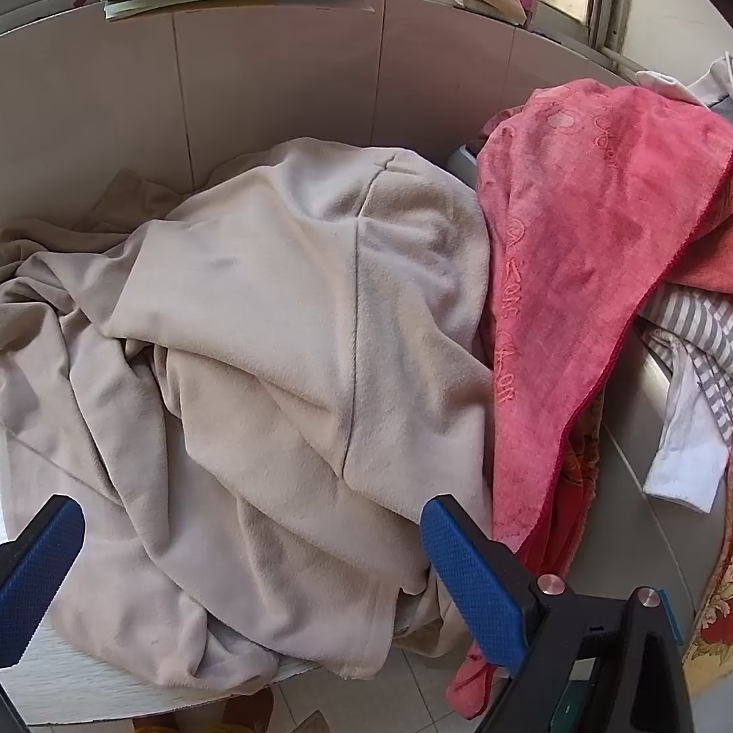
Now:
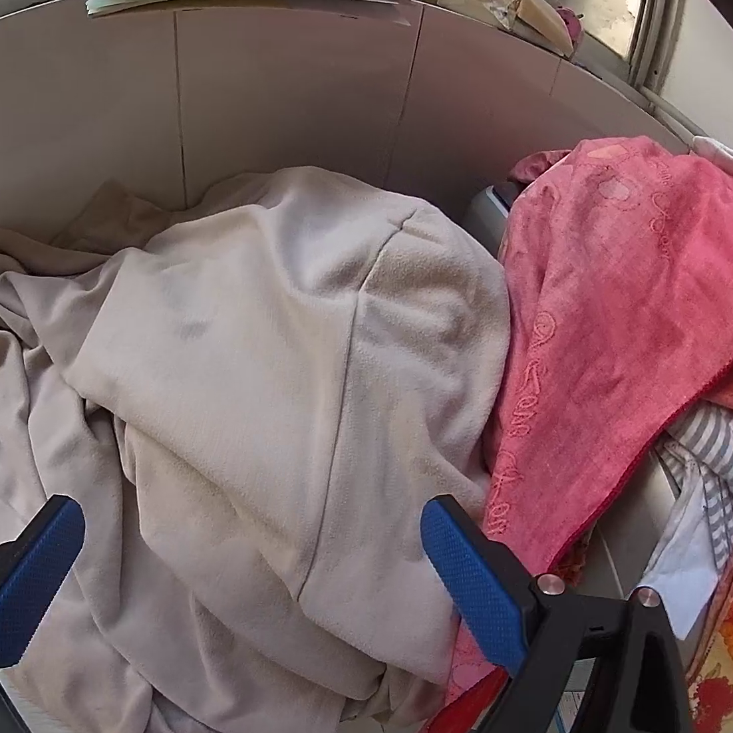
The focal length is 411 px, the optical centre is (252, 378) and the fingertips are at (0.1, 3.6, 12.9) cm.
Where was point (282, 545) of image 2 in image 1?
[322, 418]
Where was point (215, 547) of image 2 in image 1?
[261, 441]
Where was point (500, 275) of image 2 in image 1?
[473, 197]
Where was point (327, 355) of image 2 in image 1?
[339, 262]
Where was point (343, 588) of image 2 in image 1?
[382, 454]
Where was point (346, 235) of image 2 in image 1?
[342, 178]
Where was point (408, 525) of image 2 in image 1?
[429, 399]
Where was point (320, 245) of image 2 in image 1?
[321, 188]
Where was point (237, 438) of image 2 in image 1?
[272, 335]
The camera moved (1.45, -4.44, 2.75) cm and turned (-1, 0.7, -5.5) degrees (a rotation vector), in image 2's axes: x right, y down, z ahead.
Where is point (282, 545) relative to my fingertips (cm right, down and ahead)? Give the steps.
In image 1: (322, 418)
Lens distortion: small
With the camera's turn undone = (322, 418) rotated by (1, -0.7, 5.5) degrees = (313, 417)
Disparity in y = 417 - 545 = -128 px
Pixels from centre = 417 - 378 = 39 px
Depth = (focal length * move down - pixels from centre * move ahead) / disparity = (411 * (-4.44) - 39 * 2.75) / (-128) = (-1824.84 - 107.25) / (-128) = -1932.09 / (-128) = 15.1 cm
Right of the camera: about 1.2 cm
Down from the camera: about 6.5 cm
Offset = (right, down, depth) - fingertips = (1.2, 6.5, 15.1) - (0.1, 3.6, 12.9) = (1.1, 2.9, 2.2) cm
Between the fingers? no
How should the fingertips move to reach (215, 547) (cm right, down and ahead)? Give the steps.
In image 1: (261, 441)
Lens distortion: too large to triangulate
Depth by eye: about 16.1 cm
Right of the camera: about -1.6 cm
Down from the camera: about 7.1 cm
Offset = (right, down, depth) - fingertips = (-1.6, 7.1, 16.1) - (0.1, 3.6, 12.9) = (-1.7, 3.5, 3.2) cm
Between the fingers? no
